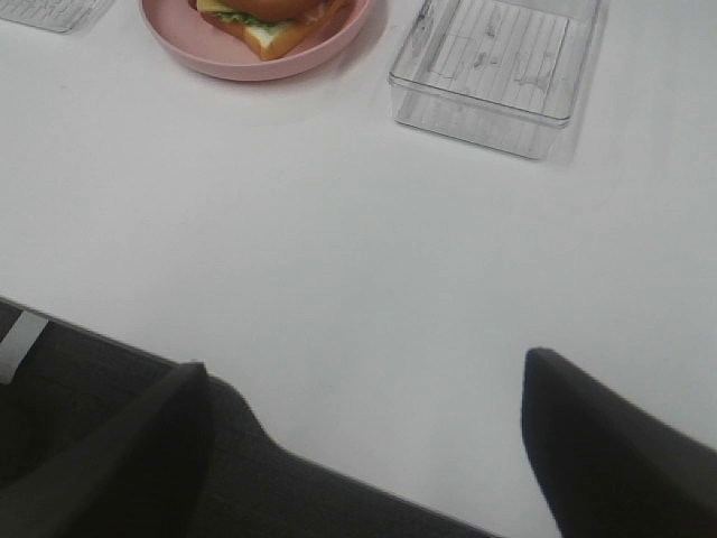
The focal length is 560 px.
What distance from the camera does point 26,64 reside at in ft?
1.58

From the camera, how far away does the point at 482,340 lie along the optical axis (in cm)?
35.6

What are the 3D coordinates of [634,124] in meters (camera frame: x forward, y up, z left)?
(0.444, 0.097, -0.217)

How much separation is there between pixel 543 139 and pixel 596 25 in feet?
0.56

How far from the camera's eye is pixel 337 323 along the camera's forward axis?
36.2 centimetres

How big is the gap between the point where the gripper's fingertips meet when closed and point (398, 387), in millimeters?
228

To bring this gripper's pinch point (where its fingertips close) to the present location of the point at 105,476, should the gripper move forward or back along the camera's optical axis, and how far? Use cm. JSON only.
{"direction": "back", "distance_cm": 4.5}

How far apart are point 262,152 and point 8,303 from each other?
201mm

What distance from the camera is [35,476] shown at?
75 mm

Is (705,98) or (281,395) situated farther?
(705,98)

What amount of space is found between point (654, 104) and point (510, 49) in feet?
0.41

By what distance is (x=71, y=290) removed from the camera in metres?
0.38

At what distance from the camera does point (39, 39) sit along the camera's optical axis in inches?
19.51

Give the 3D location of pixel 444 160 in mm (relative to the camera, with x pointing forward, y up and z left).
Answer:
(429, 67, -65)

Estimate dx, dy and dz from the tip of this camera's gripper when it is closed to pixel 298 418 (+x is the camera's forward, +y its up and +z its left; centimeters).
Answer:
(21.2, -7.0, 3.6)

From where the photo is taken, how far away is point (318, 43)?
48.6 cm

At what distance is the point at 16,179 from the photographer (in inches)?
16.60

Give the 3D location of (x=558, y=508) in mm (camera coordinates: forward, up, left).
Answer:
(105, -48, -37)

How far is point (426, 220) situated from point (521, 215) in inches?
2.69

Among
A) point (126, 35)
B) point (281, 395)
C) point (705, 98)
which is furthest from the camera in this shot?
point (126, 35)

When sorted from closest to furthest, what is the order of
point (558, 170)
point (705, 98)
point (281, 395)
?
point (281, 395) < point (558, 170) < point (705, 98)

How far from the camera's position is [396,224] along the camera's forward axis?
40.0 centimetres

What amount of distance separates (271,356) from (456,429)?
4.74 inches

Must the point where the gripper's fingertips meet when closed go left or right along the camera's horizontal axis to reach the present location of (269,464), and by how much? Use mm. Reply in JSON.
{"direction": "left", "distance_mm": 52}

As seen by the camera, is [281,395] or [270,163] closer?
[281,395]

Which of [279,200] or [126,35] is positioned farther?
[126,35]
